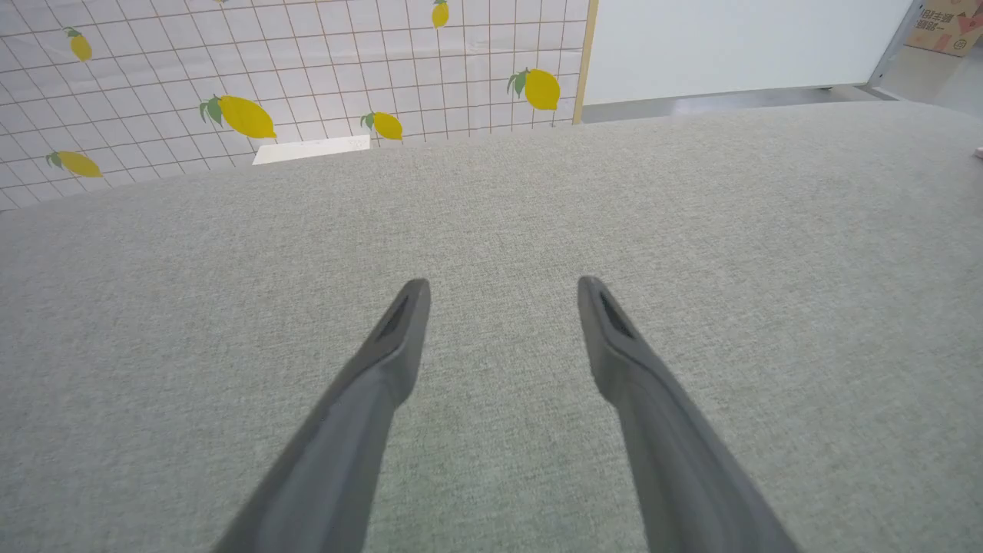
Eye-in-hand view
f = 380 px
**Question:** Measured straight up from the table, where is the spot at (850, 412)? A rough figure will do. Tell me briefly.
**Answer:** It's 0 centimetres up.

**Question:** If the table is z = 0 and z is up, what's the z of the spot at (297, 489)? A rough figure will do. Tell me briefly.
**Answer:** It's 8 centimetres up.

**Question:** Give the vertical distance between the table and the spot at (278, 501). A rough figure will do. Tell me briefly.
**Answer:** Its height is 8 centimetres.

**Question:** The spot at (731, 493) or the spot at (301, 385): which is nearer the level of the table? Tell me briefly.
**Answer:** The spot at (301, 385) is lower.

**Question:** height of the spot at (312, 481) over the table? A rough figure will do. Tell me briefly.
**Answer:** It's 8 centimetres up.

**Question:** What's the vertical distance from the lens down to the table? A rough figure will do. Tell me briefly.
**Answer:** It's 14 centimetres up.

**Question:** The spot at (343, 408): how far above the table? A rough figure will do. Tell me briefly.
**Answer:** It's 8 centimetres up.

